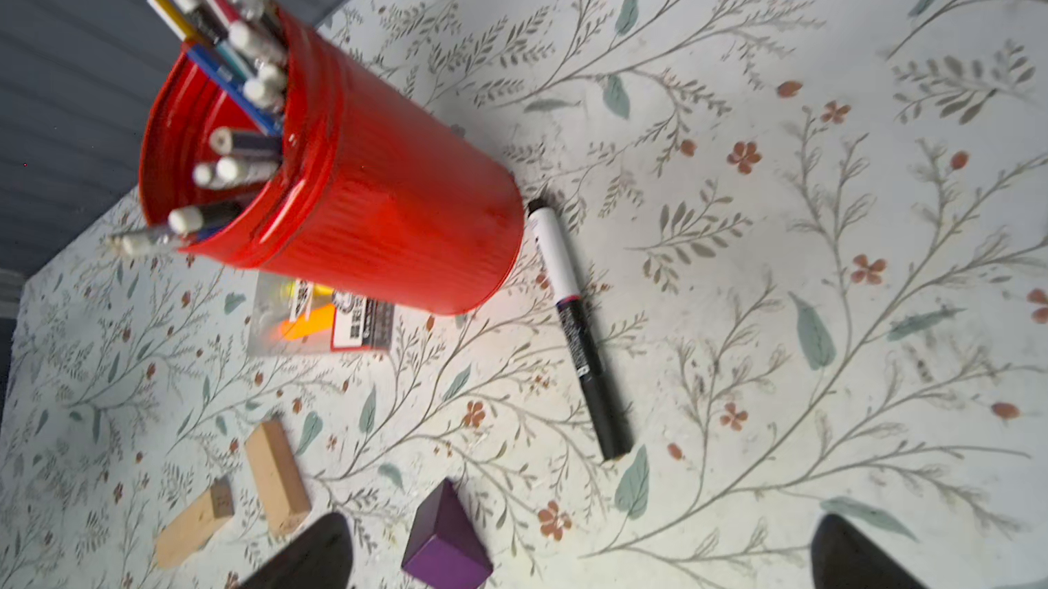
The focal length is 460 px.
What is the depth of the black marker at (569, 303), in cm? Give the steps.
True span ≈ 14.5 cm
Opposite edges: (535, 199), (619, 456)
Span in pixels = √((619 - 535)² + (456 - 199)²) = 270 px
Depth = focal length × true span / span in pixels = 460 × 14.5 / 270 = 24.7 cm
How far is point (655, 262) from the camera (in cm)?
25.3
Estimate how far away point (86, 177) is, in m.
0.573
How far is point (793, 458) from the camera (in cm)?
20.6
